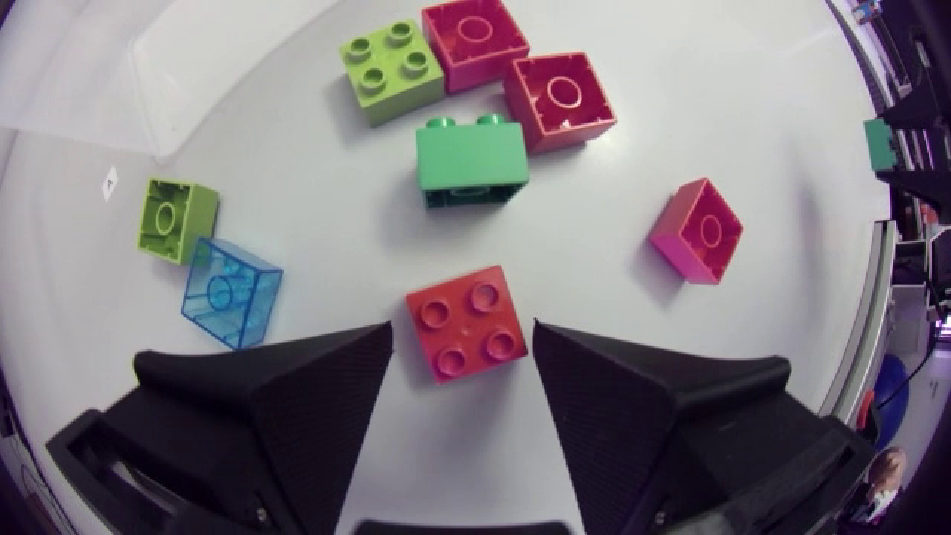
width of the red duplo brick near x=468, y=323 (inches) = 1.3
distance from camera to the green brick near x=471, y=155 (inches) = 3.7
the lime brick near x=394, y=67 depth value (inches) = 4.2
